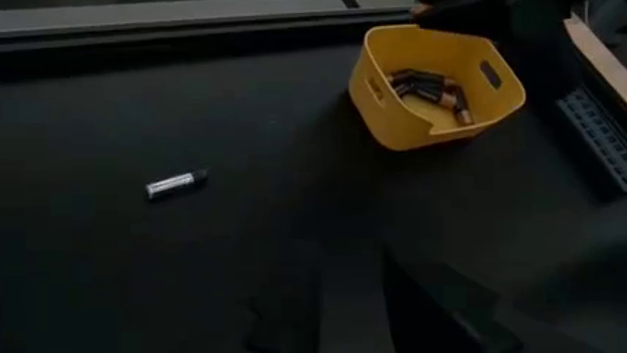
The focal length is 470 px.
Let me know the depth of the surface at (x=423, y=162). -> Around 42.6 cm
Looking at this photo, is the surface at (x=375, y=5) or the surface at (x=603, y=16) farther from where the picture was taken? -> The surface at (x=603, y=16)
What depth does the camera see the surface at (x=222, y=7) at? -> Around 174.5 cm
